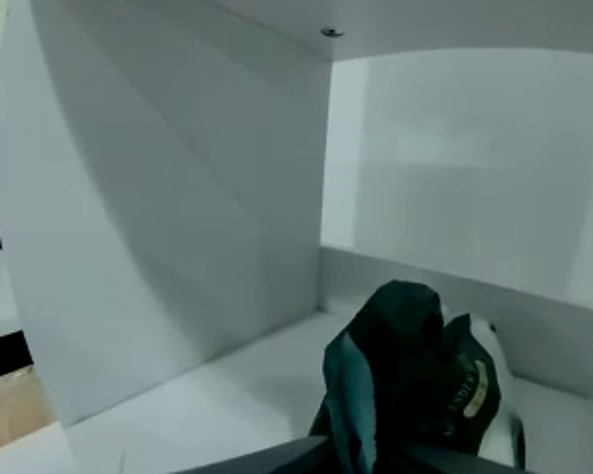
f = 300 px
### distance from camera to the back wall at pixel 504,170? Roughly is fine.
0.23 meters

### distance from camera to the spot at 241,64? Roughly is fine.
0.19 meters

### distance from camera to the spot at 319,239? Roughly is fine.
0.27 meters

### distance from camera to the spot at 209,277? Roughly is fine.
0.19 meters

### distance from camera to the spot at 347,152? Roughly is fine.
0.35 meters

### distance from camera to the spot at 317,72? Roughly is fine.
0.24 meters

